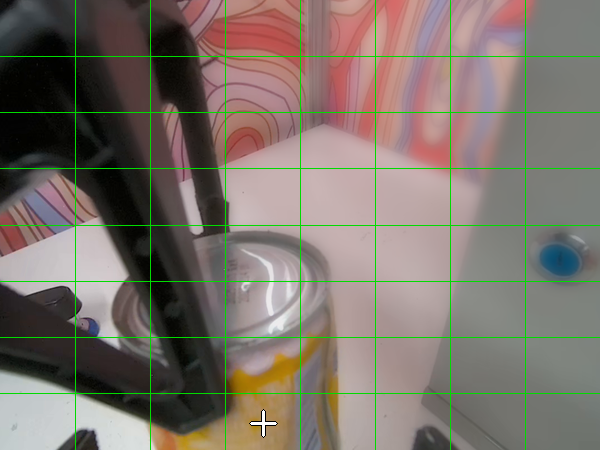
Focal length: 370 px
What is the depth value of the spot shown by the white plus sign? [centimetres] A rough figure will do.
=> 9
